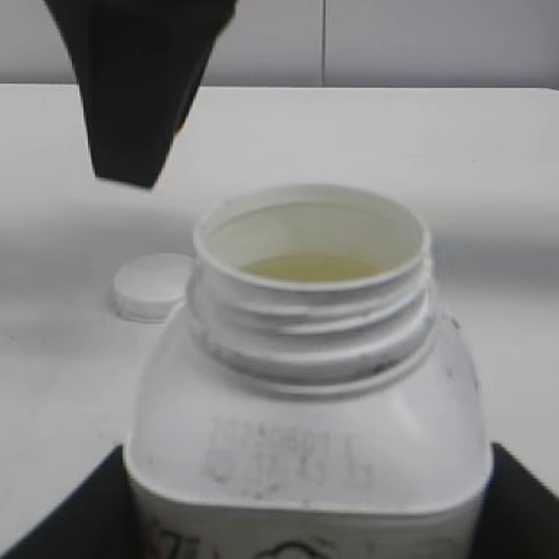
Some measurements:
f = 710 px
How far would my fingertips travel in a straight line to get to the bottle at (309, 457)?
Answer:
About 26 mm straight-line.
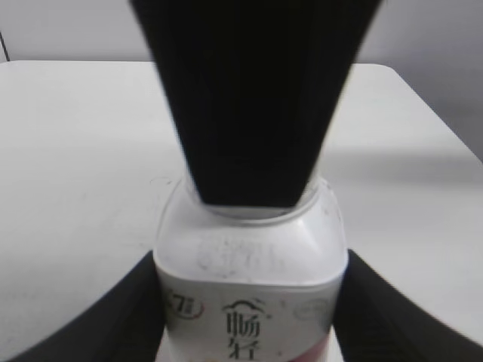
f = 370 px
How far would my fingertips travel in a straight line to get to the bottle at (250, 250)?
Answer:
About 26 mm straight-line.
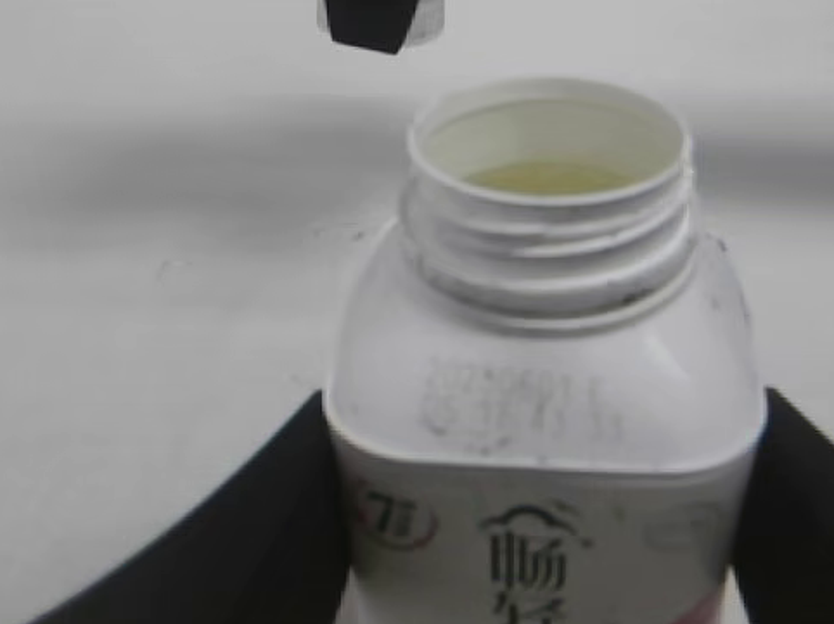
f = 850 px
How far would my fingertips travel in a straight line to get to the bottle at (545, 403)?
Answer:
About 26 mm straight-line.
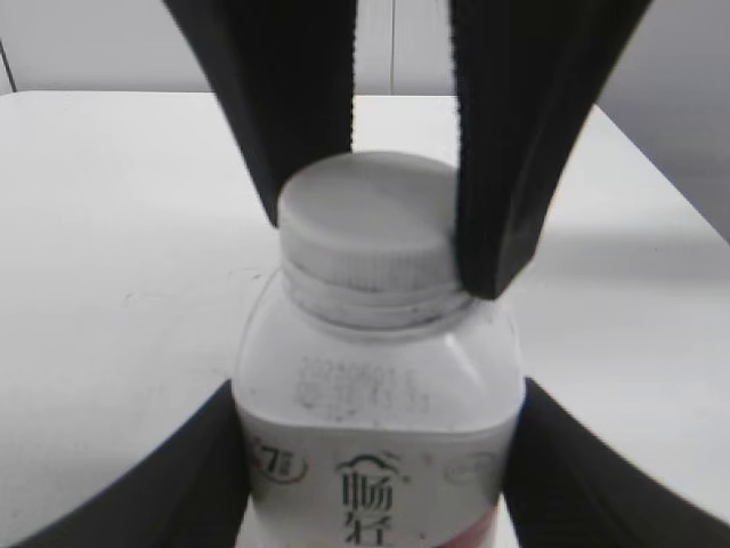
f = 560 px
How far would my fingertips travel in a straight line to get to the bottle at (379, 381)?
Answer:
About 26 mm straight-line.
